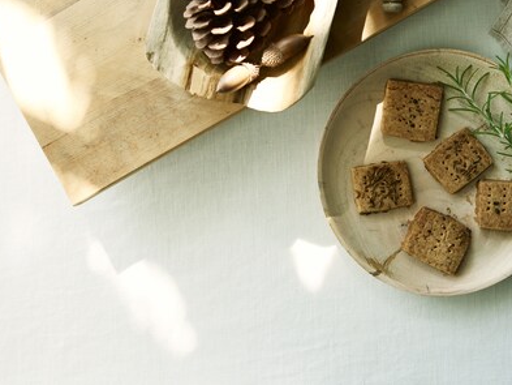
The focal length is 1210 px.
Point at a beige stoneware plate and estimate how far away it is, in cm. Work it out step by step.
Pixel: (391, 225)
Edges: (357, 84), (485, 287)
Size in the image = √((485 - 357)² + (287 - 84)²) = 240 px
True size ≈ 19.8 cm
Distance = focal length · true size / size in the image = 1210 · 19.8 / 240 = 99.8 cm
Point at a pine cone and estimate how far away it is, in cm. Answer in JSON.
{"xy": [224, 16], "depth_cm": 89.1}
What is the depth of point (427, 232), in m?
0.987
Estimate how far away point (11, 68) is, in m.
0.972
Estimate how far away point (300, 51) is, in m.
0.915
